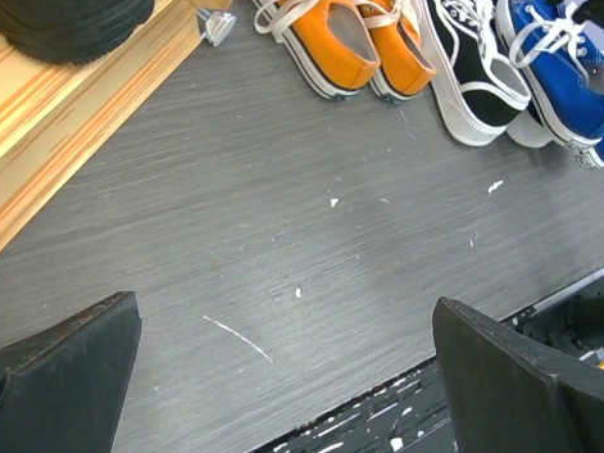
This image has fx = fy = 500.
nearer the camera? the point at [7, 78] or the point at [208, 267]

point at [7, 78]

Where in the image do you see a black-and-white shoe, and how far from the camera (in centimetres)?

[466, 50], 60cm

Is the dark grey table seen at [268, 230] nearer to the point the photo was taken from than the point at [580, 439]? True or false?

false

